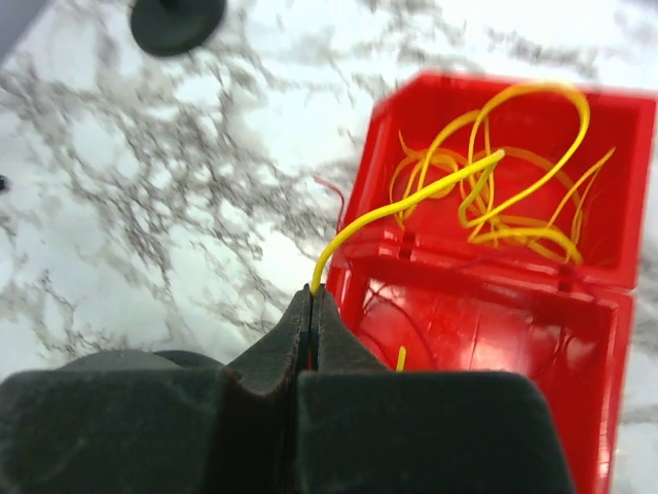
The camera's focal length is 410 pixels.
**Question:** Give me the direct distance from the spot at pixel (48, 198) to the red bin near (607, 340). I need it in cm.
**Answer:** 49.5 centimetres

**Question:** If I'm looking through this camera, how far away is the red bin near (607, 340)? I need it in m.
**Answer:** 0.209 metres

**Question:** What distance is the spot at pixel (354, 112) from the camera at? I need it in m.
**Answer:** 0.363 metres

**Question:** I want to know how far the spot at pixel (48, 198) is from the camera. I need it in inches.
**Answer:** 16.3 inches

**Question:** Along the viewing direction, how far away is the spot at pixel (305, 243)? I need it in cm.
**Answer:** 34.2 centimetres

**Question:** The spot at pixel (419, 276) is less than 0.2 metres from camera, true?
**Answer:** No

